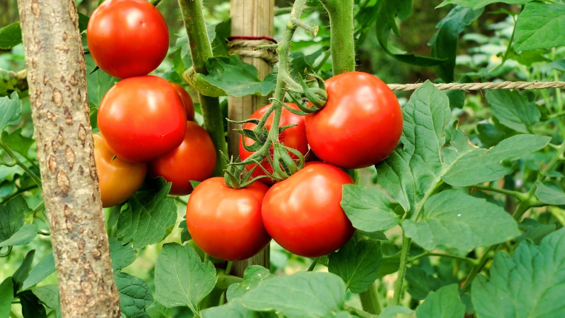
The estimated distance from the tomato cluster located at 306,190 to the wooden stake located at 251,23 is 22.4 cm.
Measured point to point, pixel 120,34 and the green leaf located at 417,147 are 23.8 cm apart.
The image puts pixel 120,34 at a depth of 47.8 cm.
The range from the camera to the rope tied around stake located at 251,47 is 57.4 cm.
